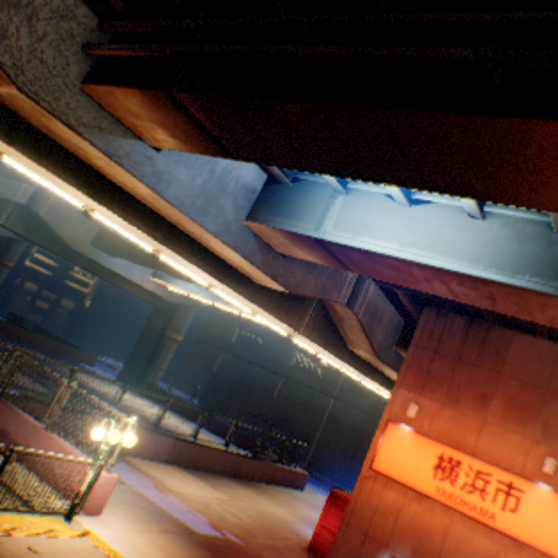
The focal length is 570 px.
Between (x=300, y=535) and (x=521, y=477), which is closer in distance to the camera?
(x=521, y=477)

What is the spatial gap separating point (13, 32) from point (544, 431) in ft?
53.3

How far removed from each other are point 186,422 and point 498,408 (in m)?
25.5

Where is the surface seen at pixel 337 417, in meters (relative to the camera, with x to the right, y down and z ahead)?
(5.19, 11.33, 47.95)

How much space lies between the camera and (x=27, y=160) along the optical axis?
40.1ft

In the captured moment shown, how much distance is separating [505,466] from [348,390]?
31.9 meters

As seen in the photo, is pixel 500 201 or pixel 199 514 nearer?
pixel 500 201

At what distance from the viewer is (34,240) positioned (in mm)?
36014

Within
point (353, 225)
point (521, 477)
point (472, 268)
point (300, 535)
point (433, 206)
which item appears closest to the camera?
point (472, 268)

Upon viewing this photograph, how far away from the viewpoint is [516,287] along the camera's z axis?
418 inches

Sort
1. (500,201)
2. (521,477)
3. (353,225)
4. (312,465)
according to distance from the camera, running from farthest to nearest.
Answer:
(312,465) > (521,477) > (353,225) > (500,201)

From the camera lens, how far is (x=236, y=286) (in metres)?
17.5

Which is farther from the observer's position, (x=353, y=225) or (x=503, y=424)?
(x=503, y=424)

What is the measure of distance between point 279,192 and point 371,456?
9.43 m

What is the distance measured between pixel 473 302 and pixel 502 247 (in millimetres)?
2132

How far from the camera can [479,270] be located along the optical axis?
11.0 meters

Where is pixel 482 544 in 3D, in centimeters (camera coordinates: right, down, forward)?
(584, 744, 1602)

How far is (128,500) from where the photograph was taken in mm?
16008

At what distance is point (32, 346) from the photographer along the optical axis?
4367 cm

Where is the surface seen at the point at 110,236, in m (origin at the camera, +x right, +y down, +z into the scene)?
(-10.15, -2.80, 36.52)

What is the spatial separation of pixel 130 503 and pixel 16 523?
4.53 meters

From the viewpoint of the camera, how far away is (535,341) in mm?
17236

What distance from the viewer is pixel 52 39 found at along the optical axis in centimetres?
1025
